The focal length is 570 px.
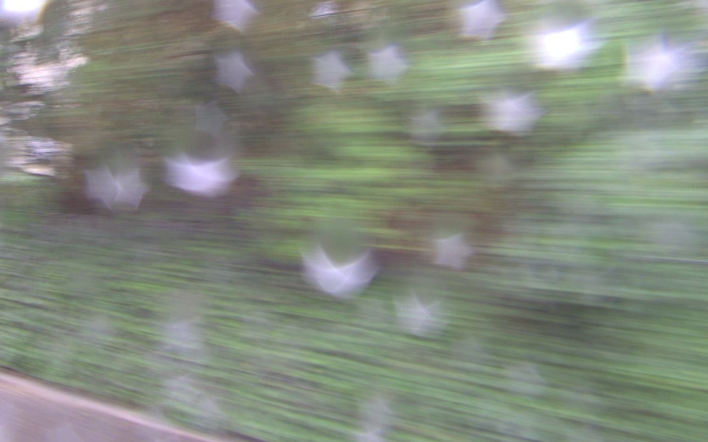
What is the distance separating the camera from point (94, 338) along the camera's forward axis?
503 cm

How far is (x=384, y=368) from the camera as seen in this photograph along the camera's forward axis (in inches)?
158

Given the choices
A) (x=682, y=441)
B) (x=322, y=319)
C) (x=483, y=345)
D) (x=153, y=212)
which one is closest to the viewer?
(x=682, y=441)

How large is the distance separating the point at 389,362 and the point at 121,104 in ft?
8.41

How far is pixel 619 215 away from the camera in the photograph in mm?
3007

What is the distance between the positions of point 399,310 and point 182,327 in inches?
74.5

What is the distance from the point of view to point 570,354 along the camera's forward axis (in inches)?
144

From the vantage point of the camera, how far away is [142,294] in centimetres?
510

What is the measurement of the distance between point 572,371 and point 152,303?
337 cm

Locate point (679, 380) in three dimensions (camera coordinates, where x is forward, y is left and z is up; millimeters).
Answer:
(3345, -1776, -857)

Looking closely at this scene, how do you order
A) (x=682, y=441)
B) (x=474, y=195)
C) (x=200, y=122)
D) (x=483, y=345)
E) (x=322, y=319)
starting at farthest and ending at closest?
(x=474, y=195) > (x=200, y=122) > (x=322, y=319) > (x=483, y=345) > (x=682, y=441)

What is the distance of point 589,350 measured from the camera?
12.0ft

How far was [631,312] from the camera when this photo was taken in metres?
3.39

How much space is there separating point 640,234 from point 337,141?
2.41m

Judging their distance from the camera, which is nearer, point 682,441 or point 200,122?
point 682,441

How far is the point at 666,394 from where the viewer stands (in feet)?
11.0

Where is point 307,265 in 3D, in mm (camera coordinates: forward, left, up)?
(4187, 347, -318)

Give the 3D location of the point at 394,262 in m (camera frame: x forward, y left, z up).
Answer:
(4.53, -0.31, -0.32)

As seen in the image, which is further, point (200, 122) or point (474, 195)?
point (474, 195)

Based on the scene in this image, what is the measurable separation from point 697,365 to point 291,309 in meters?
2.60

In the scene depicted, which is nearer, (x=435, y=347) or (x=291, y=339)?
(x=435, y=347)

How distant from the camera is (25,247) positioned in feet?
19.5

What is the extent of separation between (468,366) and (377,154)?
151 centimetres
